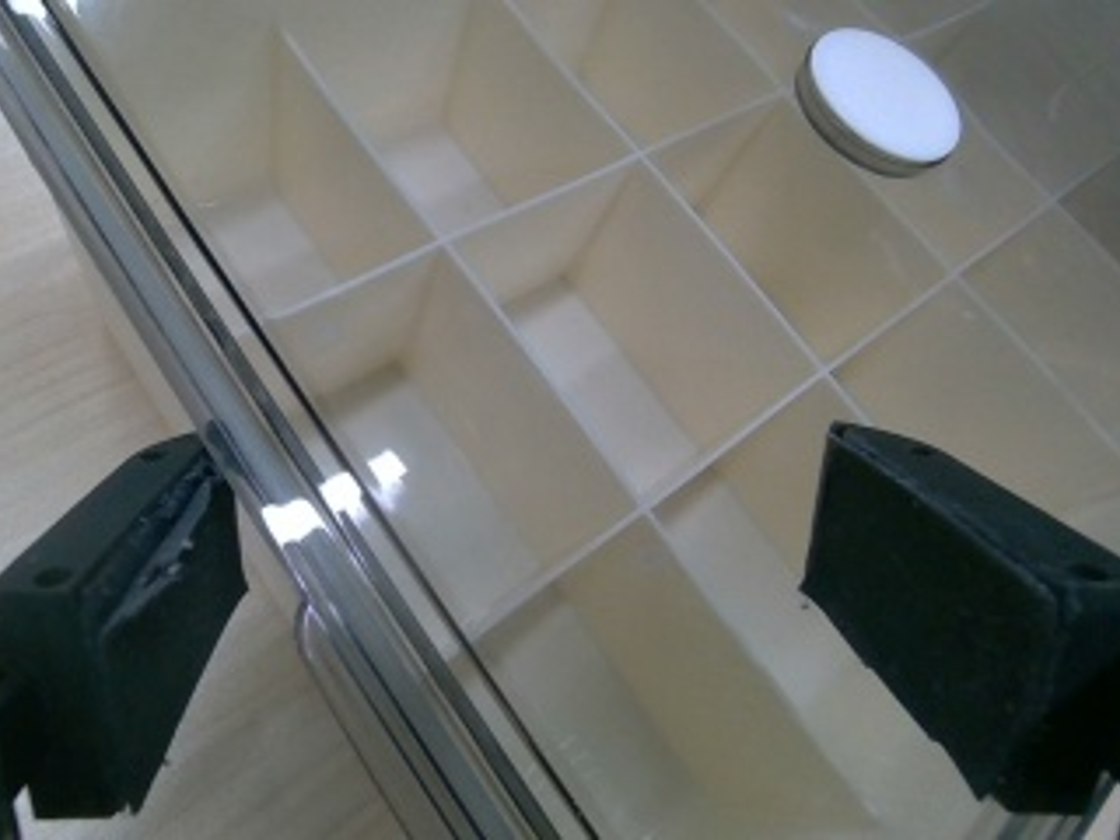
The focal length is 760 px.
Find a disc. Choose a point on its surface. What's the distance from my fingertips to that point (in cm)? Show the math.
Where the fingertips would meet: pixel (516, 470), depth ≈ 11.4 cm
Disc: pixel (876, 99), depth ≈ 15.2 cm
Forward = object depth - fingertip depth = 15.2 - 11.4 = 3.8 cm
Right of the fingertips ≈ 7.6 cm
Down from the fingertips ≈ -7.2 cm
Straight-line distance = √(forward² + right² + down²) = √(3.8² + 7.6² + (-7.2)²) = 11.1 cm
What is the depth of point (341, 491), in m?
0.086
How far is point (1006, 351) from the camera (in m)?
0.183
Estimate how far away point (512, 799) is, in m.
0.077
